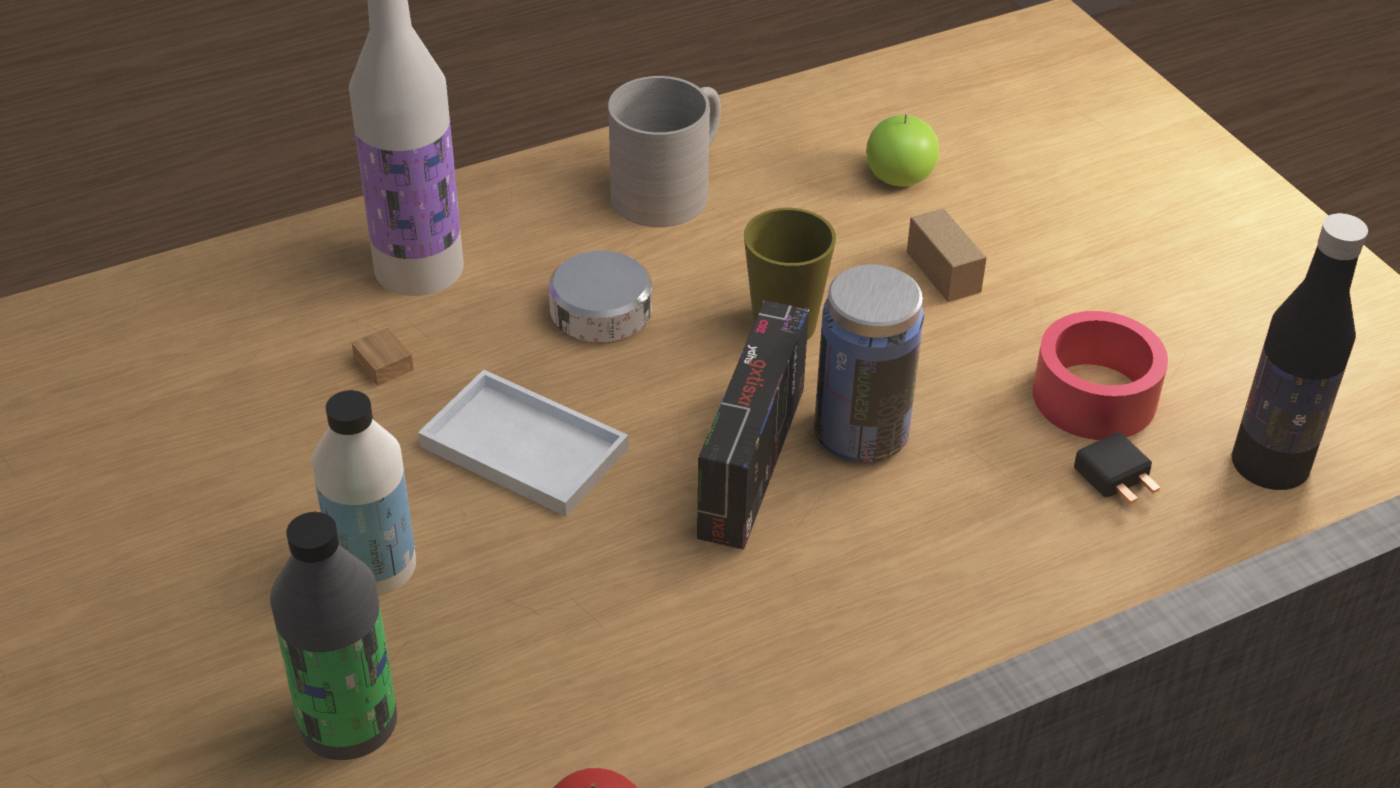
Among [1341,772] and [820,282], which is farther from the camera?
[820,282]

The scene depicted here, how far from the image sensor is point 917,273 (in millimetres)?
1611

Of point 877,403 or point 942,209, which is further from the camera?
point 942,209

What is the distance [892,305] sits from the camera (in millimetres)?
1360

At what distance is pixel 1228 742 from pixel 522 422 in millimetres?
823

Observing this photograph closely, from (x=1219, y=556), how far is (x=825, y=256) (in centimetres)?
37.6

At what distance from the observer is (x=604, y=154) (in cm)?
172.9

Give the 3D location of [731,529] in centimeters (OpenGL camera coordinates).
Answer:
(2.3, -9.9, -136.8)

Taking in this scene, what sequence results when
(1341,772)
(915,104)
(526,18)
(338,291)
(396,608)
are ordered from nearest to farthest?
1. (1341,772)
2. (396,608)
3. (338,291)
4. (915,104)
5. (526,18)

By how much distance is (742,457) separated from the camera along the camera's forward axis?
4.352 ft

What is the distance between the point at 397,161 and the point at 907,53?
59.8 centimetres

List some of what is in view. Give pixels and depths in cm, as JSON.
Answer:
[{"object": "can", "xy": [600, 296], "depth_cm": 153.1}]

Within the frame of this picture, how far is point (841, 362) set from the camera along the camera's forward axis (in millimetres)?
1378

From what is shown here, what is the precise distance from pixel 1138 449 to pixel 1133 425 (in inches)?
1.42

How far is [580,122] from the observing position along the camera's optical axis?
3194mm

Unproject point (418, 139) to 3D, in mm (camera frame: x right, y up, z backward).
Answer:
(-221, 200, -1476)

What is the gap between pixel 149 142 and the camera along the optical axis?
3.138 m

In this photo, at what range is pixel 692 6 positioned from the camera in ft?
11.359
